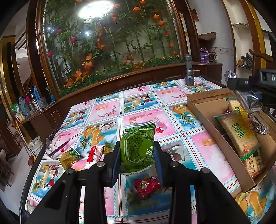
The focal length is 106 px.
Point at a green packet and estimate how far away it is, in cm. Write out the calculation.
Location: (138, 146)
Edge pixels: (120, 146), (153, 147)
Size in pixels = sqrt((153 - 120)^2 + (147 - 146)^2) = 33 px
True size: about 3.4 cm
Distance from the camera = focal length * true size / size in pixels = 106 * 3.4 / 33 = 10.9 cm
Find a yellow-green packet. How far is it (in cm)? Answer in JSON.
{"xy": [69, 157], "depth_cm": 19.8}
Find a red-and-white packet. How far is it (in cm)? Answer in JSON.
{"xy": [94, 156], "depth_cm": 20.0}
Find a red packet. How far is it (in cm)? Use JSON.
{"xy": [146, 186], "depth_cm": 13.6}
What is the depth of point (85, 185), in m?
0.054
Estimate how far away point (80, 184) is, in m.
0.062
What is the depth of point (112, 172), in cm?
7.1
